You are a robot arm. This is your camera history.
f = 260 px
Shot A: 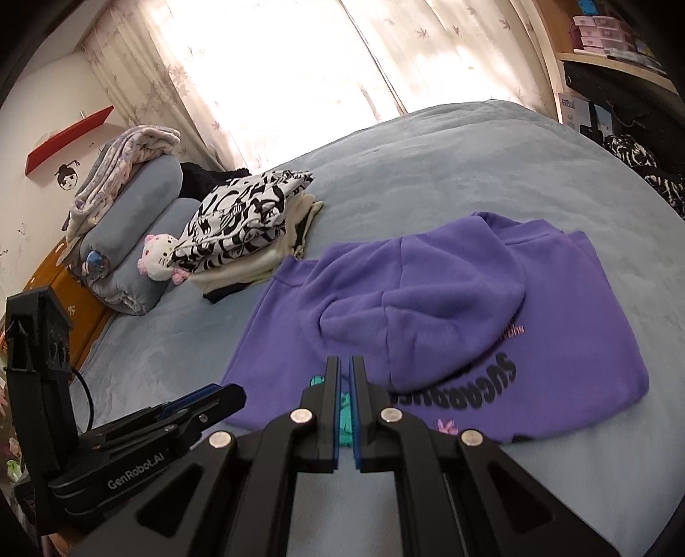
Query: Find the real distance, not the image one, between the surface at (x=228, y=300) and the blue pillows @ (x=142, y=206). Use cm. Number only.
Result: 64.5
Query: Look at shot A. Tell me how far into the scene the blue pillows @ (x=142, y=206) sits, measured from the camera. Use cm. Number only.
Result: 72.7
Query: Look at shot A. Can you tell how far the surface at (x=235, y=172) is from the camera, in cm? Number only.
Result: 119.5
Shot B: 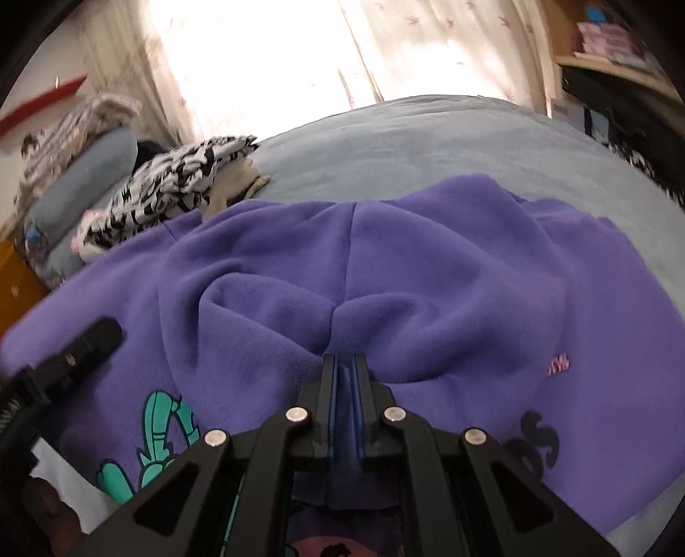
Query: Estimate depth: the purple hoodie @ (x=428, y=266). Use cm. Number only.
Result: 13.8
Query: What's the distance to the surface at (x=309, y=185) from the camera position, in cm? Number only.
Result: 40.1
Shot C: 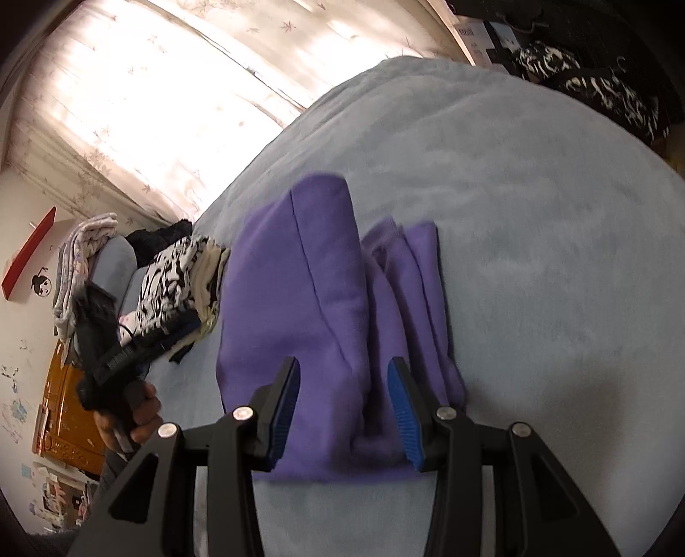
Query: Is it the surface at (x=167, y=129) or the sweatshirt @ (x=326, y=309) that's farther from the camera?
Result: surface at (x=167, y=129)
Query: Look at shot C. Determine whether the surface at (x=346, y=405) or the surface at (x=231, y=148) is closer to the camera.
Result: surface at (x=346, y=405)
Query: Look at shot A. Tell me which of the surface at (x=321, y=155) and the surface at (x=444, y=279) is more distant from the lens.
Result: surface at (x=321, y=155)
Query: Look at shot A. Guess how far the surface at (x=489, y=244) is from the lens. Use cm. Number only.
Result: 25.3
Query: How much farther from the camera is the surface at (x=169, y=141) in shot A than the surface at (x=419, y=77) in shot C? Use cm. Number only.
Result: 32.7
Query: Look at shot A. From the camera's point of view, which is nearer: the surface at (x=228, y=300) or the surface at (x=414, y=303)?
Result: surface at (x=414, y=303)
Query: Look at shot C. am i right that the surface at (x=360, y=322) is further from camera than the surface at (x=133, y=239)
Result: No.
